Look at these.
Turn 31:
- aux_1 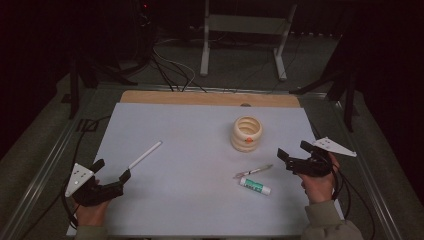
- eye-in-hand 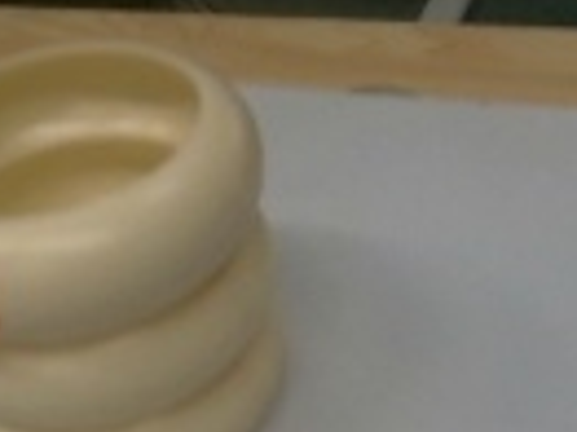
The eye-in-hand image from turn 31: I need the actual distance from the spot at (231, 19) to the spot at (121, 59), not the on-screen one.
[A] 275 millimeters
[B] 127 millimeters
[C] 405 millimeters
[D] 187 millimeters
[A] 275 millimeters
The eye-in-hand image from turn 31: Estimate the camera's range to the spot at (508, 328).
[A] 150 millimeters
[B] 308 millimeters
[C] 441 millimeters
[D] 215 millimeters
[B] 308 millimeters
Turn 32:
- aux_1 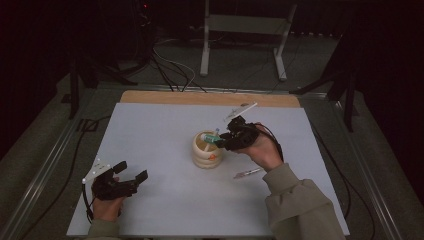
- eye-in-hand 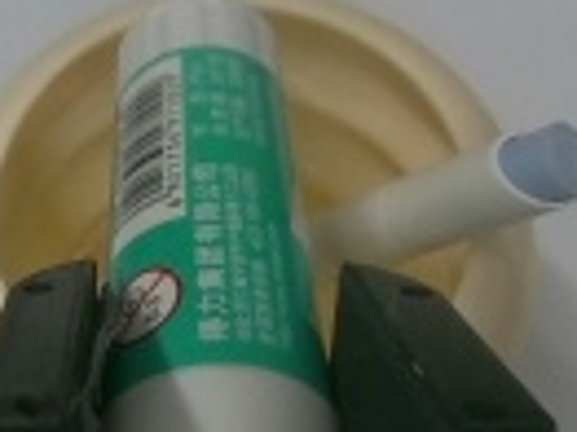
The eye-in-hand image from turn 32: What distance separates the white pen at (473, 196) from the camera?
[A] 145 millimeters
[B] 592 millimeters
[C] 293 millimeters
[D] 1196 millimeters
[A] 145 millimeters
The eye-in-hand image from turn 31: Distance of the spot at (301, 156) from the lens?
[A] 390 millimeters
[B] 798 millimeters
[A] 390 millimeters
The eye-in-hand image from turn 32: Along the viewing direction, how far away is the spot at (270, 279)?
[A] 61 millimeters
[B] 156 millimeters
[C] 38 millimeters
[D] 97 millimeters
[D] 97 millimeters
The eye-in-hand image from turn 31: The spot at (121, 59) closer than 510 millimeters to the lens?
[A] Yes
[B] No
[A] Yes
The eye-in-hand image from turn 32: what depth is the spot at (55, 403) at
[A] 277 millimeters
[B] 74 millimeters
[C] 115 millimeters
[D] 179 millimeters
[B] 74 millimeters
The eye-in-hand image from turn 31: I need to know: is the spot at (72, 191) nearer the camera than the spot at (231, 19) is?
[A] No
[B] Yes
[B] Yes
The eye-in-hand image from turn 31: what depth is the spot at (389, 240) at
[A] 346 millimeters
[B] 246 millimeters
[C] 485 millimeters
[A] 346 millimeters
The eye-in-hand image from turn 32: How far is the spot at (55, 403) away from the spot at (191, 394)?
18 millimeters
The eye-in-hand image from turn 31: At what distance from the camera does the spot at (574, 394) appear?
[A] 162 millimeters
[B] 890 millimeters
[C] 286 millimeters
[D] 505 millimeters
[C] 286 millimeters
